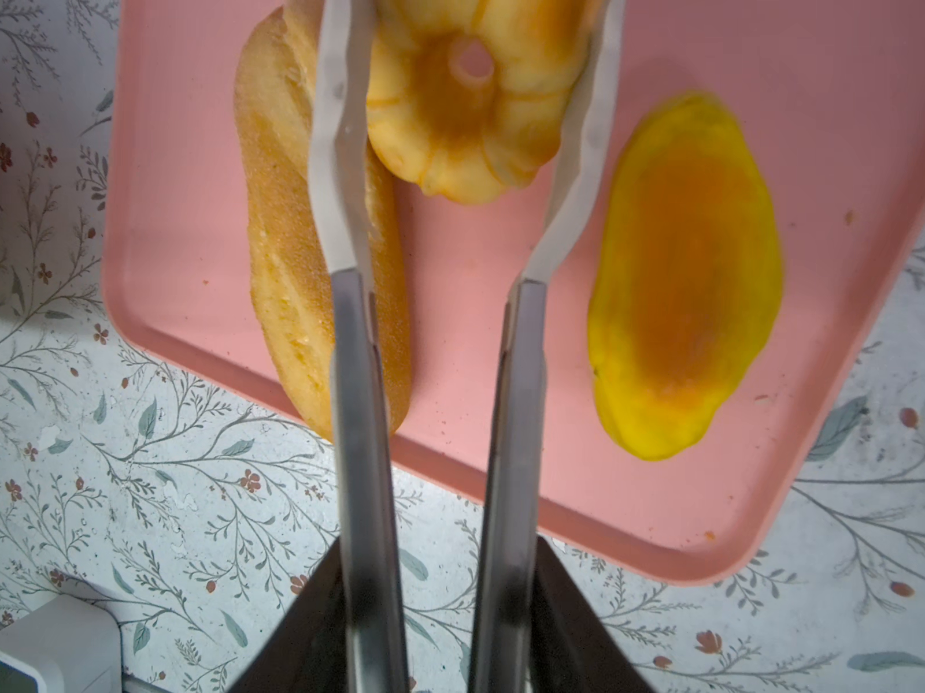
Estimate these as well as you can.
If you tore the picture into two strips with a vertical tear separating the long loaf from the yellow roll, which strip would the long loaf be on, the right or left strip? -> left
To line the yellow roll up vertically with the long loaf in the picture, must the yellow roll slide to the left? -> yes
